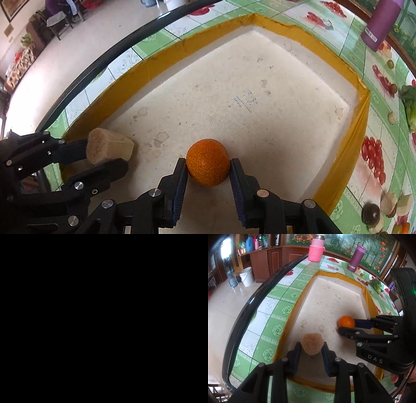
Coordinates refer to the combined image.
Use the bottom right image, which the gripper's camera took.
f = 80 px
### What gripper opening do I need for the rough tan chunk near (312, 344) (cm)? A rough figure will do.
3 centimeters

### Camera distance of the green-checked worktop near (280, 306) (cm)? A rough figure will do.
17 centimeters

